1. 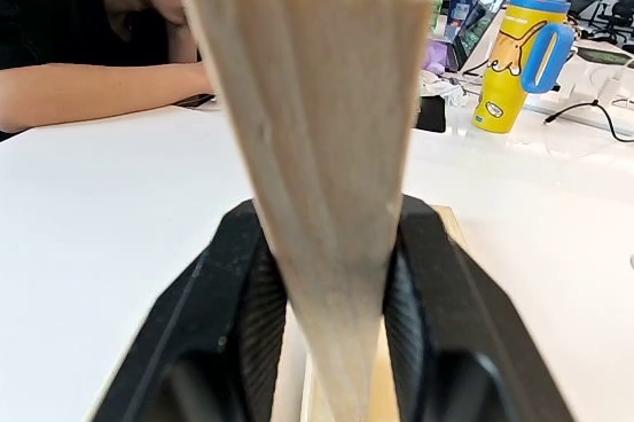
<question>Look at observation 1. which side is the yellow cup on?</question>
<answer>Right.</answer>
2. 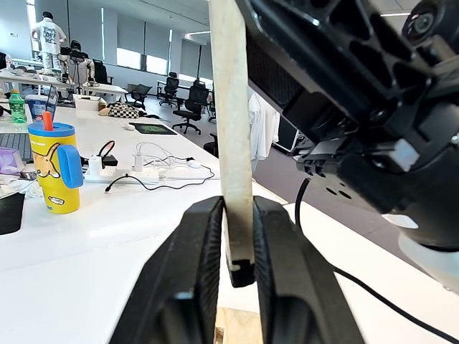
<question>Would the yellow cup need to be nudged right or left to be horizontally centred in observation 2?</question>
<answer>Right.</answer>
